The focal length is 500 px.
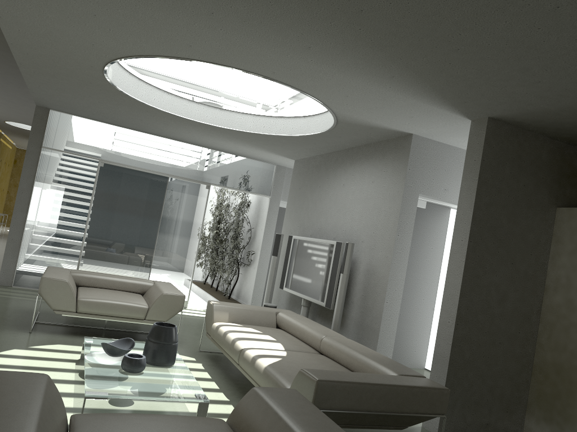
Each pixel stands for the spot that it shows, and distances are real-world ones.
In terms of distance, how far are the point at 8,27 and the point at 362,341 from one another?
4.45 meters

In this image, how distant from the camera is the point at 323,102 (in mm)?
4677

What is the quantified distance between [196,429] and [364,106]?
3233 mm

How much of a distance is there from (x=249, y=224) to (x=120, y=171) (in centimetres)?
253

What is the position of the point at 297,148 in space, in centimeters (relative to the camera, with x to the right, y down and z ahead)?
(13, -96, 712)

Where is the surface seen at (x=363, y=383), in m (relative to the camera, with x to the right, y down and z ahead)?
(0.46, 1.03, 3.07)

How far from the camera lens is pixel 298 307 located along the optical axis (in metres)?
6.96

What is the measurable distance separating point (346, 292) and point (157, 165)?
399 centimetres

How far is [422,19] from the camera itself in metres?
2.80

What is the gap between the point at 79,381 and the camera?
152 inches

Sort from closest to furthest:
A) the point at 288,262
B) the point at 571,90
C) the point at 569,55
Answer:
1. the point at 569,55
2. the point at 571,90
3. the point at 288,262

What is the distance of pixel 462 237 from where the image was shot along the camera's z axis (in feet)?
14.0

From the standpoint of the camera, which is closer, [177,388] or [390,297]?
[177,388]

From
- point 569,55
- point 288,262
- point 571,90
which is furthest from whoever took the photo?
point 288,262

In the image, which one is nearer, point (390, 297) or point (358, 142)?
point (390, 297)

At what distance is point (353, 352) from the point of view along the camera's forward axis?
4014 millimetres

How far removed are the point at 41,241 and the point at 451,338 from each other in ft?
20.0

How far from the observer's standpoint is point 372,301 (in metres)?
5.31

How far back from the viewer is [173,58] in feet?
13.7

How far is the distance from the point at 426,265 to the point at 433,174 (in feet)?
3.31

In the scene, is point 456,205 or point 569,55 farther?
point 456,205

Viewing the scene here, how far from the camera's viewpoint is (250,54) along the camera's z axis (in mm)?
3799

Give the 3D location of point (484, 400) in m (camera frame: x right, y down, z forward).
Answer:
(1.68, 1.58, 4.28)
